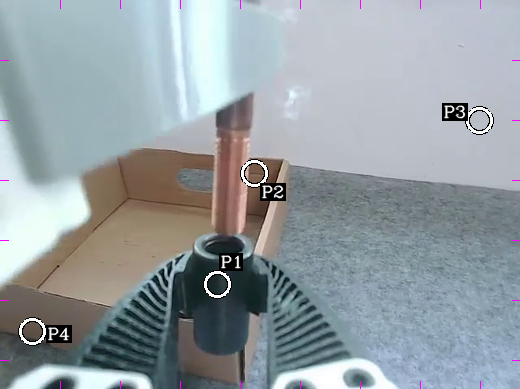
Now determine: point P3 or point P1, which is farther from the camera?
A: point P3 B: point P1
A
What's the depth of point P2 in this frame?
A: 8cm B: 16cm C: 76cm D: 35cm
D
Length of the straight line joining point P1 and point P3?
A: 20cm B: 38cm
B
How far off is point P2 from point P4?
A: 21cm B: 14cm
A
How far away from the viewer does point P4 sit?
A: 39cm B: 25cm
B
